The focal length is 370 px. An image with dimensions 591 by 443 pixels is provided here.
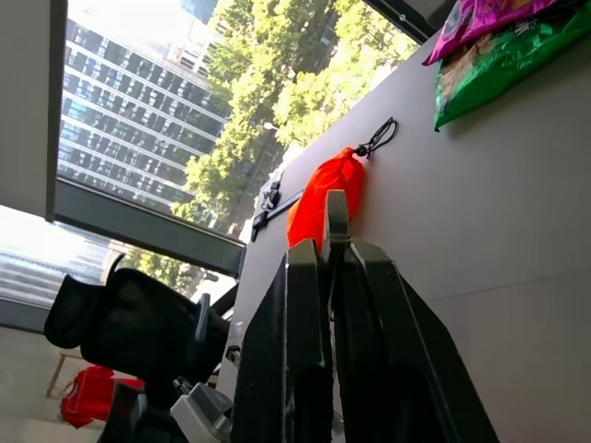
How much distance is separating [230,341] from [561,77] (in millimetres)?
691

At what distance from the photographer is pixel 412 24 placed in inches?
27.33

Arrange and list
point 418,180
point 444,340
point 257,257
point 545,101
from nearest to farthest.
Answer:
point 444,340
point 545,101
point 418,180
point 257,257

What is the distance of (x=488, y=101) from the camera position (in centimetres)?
38.7

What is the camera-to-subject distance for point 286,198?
79.9 cm

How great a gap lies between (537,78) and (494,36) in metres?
0.06

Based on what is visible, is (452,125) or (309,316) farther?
(452,125)

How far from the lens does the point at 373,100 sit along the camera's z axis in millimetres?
606

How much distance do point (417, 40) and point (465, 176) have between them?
1.575 feet

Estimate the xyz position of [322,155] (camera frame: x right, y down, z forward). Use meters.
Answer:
(0.057, -0.142, 0.725)

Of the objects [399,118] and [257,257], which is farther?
[257,257]

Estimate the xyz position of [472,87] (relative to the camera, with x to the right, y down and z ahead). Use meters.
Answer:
(0.185, -0.147, 0.379)

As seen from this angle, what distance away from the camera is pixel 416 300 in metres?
0.07

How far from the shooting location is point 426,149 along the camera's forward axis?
446 mm

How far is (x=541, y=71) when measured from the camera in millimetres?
349

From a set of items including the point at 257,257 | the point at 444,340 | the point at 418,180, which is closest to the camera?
the point at 444,340

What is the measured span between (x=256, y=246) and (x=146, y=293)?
0.44 m

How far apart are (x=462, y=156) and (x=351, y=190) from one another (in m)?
0.17

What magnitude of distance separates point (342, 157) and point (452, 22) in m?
0.21

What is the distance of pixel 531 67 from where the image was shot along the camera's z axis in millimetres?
343

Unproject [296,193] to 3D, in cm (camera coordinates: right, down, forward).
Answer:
(0.6, -7.0, 75.6)

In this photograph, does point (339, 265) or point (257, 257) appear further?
point (257, 257)

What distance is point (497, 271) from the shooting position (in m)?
0.32
